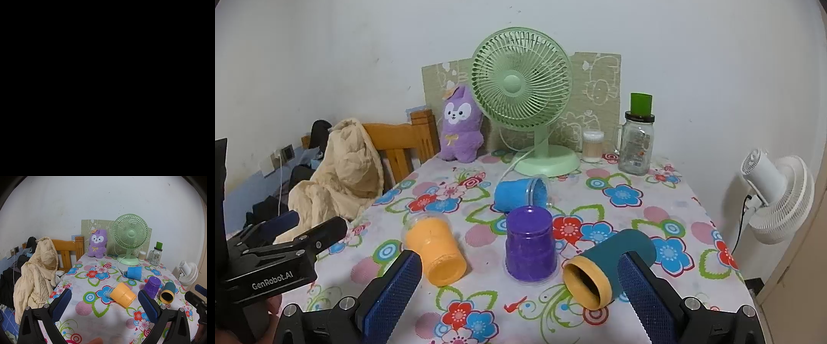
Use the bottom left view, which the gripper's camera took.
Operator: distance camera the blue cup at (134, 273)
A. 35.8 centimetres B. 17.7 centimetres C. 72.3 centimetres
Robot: A
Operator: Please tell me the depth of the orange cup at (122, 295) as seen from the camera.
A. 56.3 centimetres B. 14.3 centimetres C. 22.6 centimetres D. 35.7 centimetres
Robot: C
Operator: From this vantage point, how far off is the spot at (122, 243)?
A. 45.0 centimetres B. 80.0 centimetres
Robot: A
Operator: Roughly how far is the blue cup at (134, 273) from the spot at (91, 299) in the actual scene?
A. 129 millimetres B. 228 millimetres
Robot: B
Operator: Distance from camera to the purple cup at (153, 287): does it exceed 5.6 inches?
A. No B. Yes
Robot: B
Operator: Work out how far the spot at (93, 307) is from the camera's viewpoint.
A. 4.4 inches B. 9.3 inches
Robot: B
